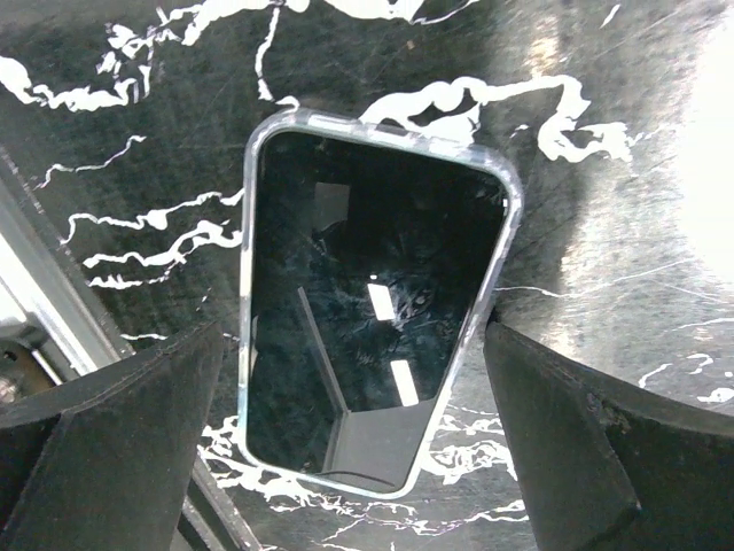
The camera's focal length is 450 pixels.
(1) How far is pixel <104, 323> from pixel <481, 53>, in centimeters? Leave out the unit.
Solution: 17.2
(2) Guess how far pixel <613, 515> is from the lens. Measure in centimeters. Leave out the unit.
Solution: 7.8
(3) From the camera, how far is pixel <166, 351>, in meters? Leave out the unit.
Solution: 0.113
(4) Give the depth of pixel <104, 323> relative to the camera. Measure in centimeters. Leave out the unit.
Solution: 18.6
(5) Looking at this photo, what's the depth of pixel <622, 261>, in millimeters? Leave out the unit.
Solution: 130
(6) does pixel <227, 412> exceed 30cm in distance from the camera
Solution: no
